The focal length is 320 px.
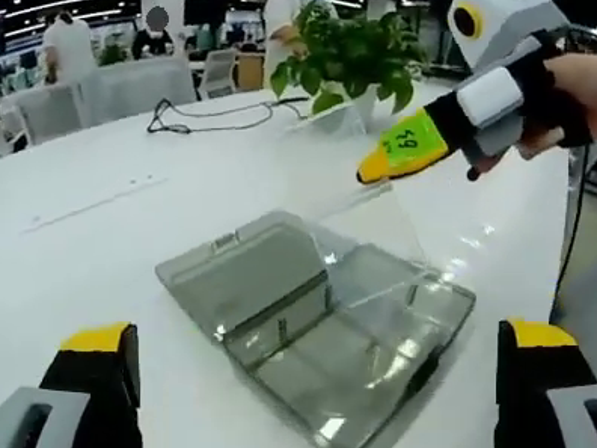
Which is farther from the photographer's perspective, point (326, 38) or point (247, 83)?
point (247, 83)

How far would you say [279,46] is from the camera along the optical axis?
143.8 centimetres

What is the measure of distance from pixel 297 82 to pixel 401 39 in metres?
0.25

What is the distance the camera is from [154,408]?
189 millimetres

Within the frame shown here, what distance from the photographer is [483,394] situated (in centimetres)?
18.8

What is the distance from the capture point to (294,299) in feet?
0.80

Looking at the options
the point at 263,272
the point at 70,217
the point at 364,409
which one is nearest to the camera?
the point at 364,409

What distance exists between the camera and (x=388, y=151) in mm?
153

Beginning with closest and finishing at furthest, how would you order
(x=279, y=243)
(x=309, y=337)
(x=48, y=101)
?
(x=309, y=337), (x=279, y=243), (x=48, y=101)

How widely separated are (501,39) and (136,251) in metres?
0.41

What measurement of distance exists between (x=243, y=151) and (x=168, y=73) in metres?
0.73

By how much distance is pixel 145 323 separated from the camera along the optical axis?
10.12 inches

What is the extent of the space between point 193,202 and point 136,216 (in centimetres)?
8.8

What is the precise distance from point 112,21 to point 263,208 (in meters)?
5.96

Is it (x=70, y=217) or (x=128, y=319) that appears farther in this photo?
(x=70, y=217)

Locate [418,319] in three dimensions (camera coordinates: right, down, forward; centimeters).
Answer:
(10.4, 8.7, 26.0)

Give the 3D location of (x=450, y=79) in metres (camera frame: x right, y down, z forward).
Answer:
(0.983, -0.920, 1.740)

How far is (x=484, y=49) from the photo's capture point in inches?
6.30

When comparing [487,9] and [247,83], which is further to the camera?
[247,83]

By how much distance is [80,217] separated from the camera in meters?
0.40

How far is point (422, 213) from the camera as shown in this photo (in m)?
0.41

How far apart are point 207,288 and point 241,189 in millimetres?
245

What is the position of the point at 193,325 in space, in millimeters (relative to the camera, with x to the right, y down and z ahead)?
(-92, 90, 261)
